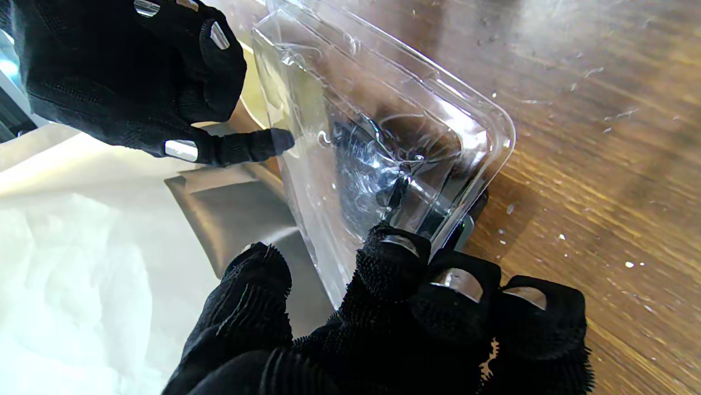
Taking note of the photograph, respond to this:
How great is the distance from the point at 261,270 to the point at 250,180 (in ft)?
2.063

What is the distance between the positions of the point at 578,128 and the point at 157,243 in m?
0.664

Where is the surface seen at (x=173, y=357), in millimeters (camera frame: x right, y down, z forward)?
(-266, 240, 439)

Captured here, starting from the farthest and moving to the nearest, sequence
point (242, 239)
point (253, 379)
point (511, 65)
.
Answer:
point (242, 239), point (511, 65), point (253, 379)

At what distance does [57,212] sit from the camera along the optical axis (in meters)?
0.651

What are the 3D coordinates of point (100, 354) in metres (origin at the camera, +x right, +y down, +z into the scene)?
(-0.387, 0.243, 0.445)

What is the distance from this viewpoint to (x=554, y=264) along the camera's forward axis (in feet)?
0.635

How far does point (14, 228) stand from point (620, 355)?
99.5cm

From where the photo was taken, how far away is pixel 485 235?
0.763 feet

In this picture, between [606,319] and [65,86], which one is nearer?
[65,86]

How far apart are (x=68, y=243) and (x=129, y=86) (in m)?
0.645

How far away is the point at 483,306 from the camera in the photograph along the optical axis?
0.086m

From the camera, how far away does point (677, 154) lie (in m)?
0.121

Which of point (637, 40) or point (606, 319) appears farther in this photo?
point (606, 319)

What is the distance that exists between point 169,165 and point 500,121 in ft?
2.554

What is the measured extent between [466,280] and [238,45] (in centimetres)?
16.6

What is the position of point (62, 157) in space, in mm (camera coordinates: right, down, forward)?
(-750, -105, 770)

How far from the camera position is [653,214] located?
0.137m

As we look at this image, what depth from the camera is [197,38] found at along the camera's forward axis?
172 millimetres

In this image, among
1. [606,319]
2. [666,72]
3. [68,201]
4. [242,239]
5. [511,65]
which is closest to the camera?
[666,72]

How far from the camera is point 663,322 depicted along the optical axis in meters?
0.155

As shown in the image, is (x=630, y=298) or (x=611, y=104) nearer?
(x=611, y=104)

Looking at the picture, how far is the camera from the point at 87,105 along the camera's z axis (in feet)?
0.434
